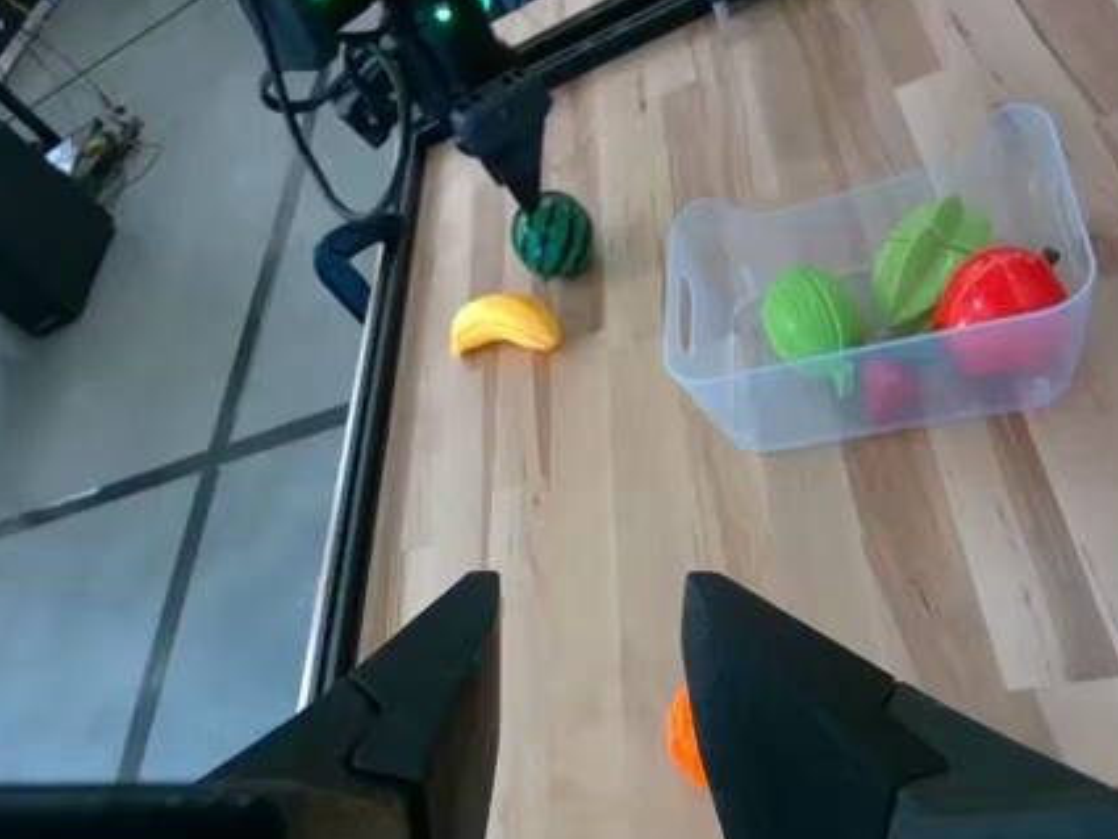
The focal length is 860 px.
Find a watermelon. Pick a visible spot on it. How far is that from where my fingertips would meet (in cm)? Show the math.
Where the fingertips would meet: at (608, 615), depth ≈ 11.0 cm
Watermelon: at (556, 238), depth ≈ 61.0 cm
Ahead = object depth - fingertip depth = 61.0 - 11.0 = 50.0 cm
Right of the fingertips ≈ 0.9 cm
Down from the fingertips ≈ -18.3 cm
Distance = sqrt(ahead^2 + right^2 + down^2) = sqrt(50.0^2 + 0.9^2 + (-18.3)^2) = 53.3 cm
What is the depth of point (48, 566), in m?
2.446
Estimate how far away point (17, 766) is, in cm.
204.3
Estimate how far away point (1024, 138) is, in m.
0.457
